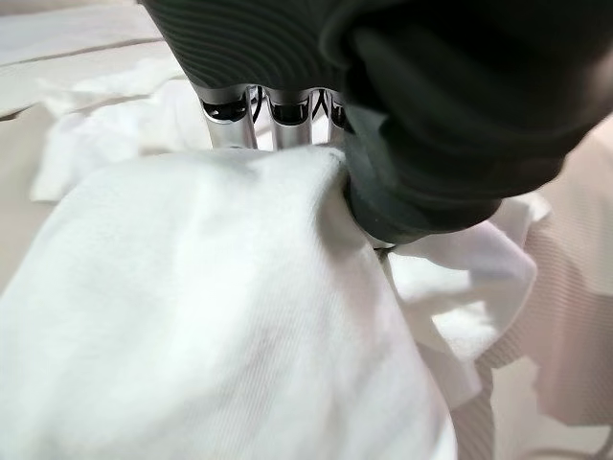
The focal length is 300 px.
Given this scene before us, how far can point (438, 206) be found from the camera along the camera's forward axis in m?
0.060

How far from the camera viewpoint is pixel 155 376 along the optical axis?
0.067 metres

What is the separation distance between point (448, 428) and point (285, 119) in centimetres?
10.0

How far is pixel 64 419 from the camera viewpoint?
0.066 metres

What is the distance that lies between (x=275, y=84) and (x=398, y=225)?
0.132ft

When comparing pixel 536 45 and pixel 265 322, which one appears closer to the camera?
pixel 536 45

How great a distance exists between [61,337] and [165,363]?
26mm

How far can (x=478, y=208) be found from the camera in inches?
2.49

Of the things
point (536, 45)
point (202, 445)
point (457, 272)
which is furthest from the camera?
point (457, 272)

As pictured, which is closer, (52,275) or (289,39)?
(289,39)

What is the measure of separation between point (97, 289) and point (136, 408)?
30mm

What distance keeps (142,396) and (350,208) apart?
0.211 feet

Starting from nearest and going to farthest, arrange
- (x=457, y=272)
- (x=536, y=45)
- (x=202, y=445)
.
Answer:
(x=536, y=45) < (x=202, y=445) < (x=457, y=272)

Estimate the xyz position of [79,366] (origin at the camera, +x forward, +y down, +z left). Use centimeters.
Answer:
(6.9, 2.7, 5.3)

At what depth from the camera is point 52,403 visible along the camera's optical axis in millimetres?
67

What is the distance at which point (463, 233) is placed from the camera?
98mm

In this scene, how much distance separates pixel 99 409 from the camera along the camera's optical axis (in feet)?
0.216

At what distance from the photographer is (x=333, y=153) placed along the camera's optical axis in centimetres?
7.8

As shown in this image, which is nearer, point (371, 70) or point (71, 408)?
point (371, 70)

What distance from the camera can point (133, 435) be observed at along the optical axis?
0.065 meters

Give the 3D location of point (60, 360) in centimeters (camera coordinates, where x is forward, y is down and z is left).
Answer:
(6.9, 2.6, 5.8)

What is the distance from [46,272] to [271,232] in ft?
0.188

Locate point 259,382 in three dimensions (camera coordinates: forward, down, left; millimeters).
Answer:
(68, 31, 12)
